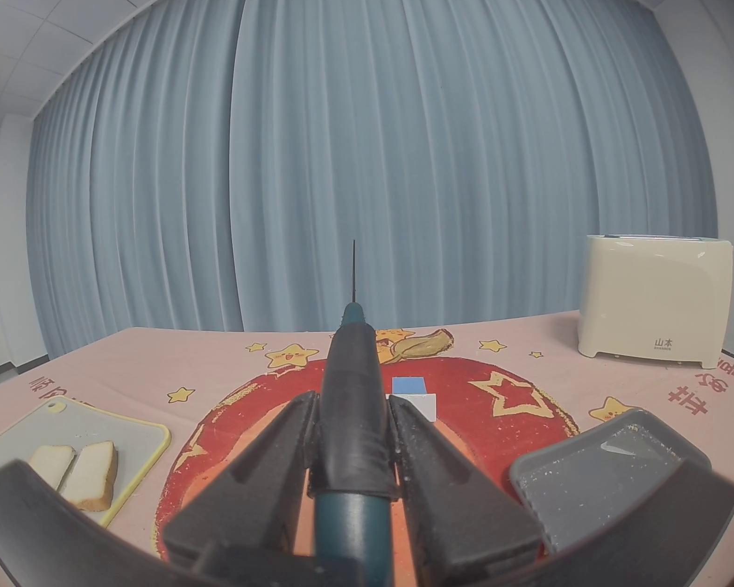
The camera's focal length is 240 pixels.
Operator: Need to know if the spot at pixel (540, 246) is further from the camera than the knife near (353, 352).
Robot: yes
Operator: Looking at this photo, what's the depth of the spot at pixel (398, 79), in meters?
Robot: ~0.727 m
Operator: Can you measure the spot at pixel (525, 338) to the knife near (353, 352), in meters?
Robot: ~0.367 m
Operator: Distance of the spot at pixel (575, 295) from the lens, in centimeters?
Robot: ~89.1 cm
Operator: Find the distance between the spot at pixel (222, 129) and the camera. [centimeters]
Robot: ~78.9 cm
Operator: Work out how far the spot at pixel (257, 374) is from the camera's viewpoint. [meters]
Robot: ~0.306 m
